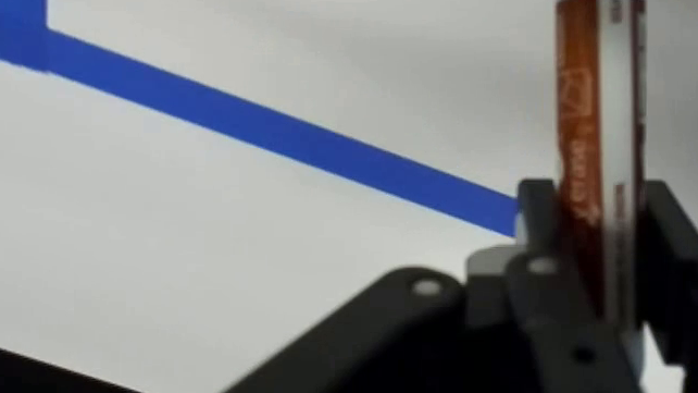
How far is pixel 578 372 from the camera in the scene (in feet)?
0.306

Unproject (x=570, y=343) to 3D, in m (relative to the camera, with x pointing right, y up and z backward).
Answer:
(0.028, -0.018, -0.099)

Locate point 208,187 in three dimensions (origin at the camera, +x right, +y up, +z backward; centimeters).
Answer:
(-6.4, 0.4, -37.9)

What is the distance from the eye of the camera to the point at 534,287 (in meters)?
0.122

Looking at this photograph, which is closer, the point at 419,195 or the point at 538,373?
the point at 538,373

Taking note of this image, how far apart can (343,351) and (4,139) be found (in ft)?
1.057

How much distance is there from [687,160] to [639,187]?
6.88 inches

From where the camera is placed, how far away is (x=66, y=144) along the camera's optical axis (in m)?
0.379

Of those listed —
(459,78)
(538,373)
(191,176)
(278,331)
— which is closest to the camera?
(538,373)

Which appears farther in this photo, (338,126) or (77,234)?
(77,234)

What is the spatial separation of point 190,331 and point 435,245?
170mm

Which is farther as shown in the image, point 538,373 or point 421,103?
point 421,103

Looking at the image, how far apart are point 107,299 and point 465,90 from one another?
25.7 cm

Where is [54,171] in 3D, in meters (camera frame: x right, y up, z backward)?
(-0.137, 0.013, -0.395)

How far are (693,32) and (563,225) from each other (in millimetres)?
158

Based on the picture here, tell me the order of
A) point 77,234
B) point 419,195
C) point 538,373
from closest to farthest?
1. point 538,373
2. point 419,195
3. point 77,234

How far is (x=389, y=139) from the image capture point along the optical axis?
33.4 centimetres

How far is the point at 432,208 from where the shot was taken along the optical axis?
14.12 inches

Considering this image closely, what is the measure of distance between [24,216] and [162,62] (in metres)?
0.143

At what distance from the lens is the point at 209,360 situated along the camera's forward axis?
0.491 m

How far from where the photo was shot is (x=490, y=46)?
0.950 ft

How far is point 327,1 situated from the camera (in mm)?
292

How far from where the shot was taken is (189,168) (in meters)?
0.372
